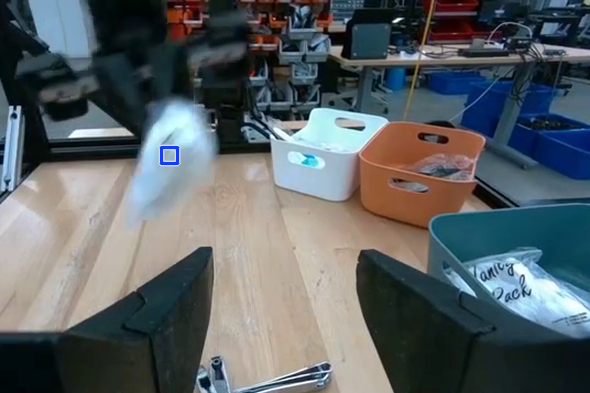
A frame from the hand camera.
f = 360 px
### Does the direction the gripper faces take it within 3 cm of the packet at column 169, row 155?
no

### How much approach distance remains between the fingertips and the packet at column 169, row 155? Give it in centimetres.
11.2

